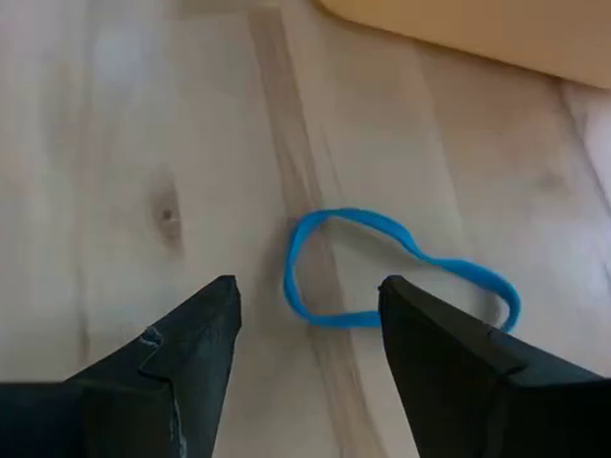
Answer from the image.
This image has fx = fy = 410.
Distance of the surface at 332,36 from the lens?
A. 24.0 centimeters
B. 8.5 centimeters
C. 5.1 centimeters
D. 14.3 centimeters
D

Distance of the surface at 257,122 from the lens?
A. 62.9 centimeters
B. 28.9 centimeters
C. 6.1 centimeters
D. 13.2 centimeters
D

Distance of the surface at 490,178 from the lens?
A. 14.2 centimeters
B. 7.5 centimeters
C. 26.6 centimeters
A

